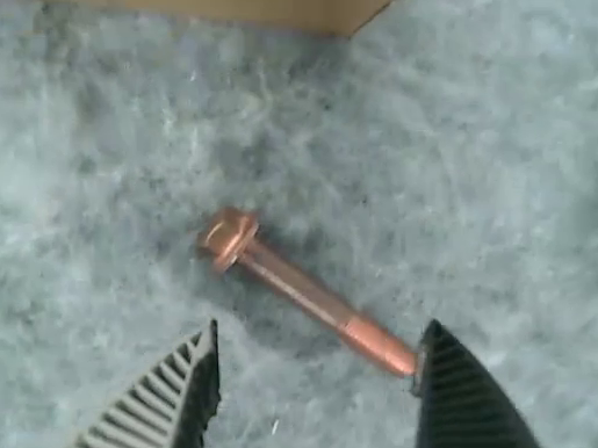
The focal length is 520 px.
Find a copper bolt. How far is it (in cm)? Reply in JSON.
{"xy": [296, 290], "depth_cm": 13.3}
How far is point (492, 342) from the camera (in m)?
0.147
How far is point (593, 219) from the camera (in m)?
0.146
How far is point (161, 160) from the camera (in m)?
0.131
